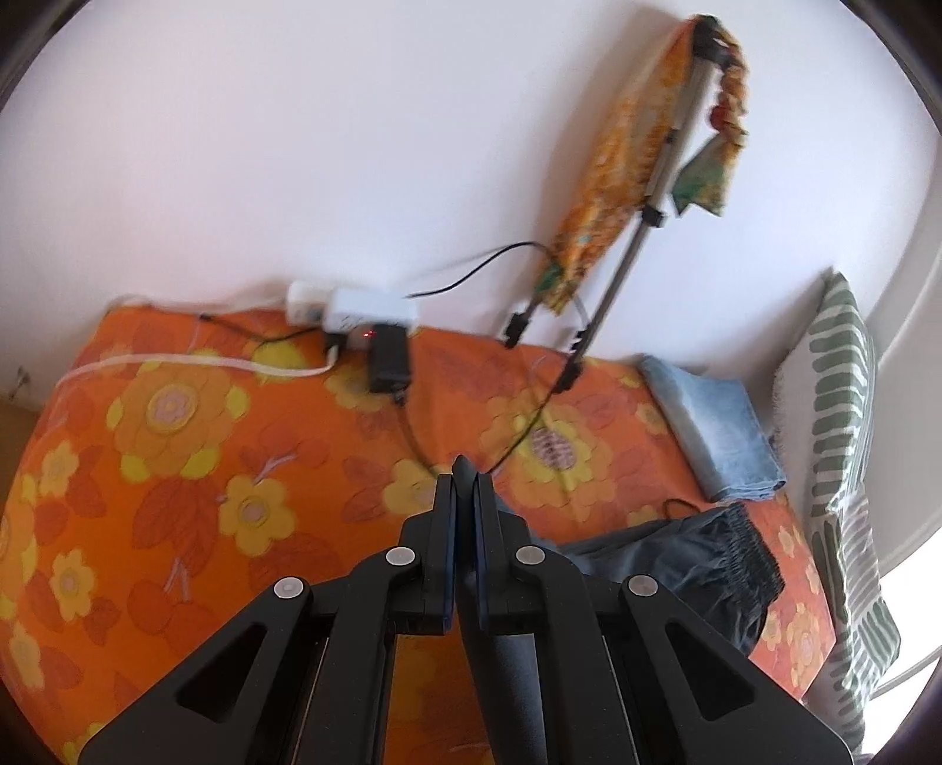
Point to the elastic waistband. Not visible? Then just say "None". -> [742, 547]
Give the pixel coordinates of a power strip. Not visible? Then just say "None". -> [353, 306]
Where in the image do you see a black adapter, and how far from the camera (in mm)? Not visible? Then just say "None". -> [389, 353], 337 millimeters
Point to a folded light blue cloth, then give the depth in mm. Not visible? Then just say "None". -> [718, 423], 483 millimeters
